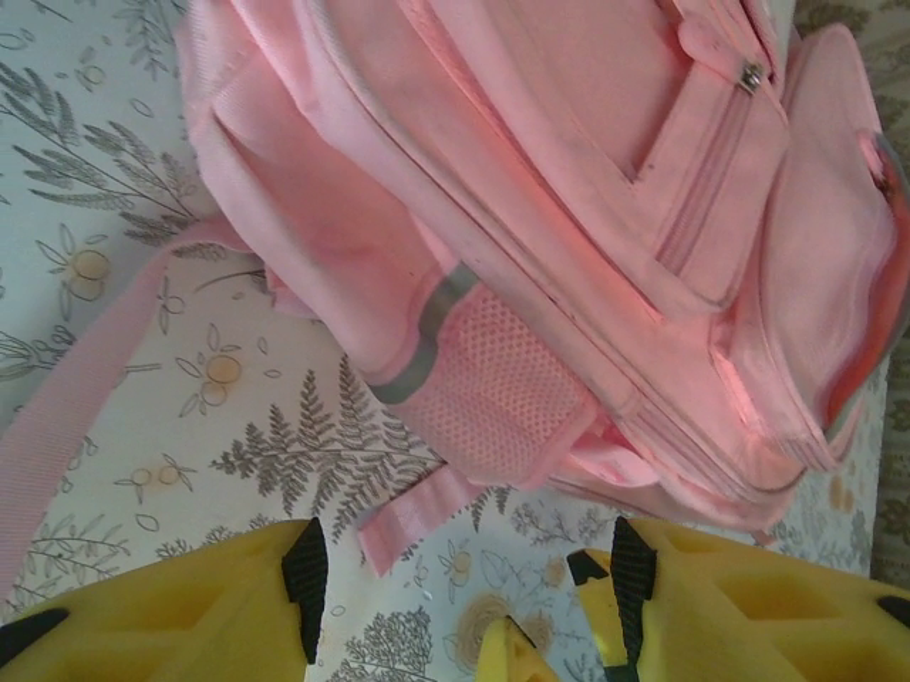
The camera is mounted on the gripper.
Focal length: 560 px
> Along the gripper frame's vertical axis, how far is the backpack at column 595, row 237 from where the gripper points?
0.026 metres up
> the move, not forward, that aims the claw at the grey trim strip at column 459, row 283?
0.002 metres to the left; 0.011 metres up
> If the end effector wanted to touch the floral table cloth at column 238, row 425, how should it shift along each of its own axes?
0.090 metres to the left; 0.054 metres down; 0.114 metres forward
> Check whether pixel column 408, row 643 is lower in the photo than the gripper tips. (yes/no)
yes
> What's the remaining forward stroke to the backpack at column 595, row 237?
0.098 metres
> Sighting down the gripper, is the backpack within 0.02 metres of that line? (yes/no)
no
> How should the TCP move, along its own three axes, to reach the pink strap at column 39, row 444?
0.141 metres to the left; 0.037 metres down; 0.078 metres forward
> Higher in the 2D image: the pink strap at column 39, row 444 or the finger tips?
the pink strap at column 39, row 444
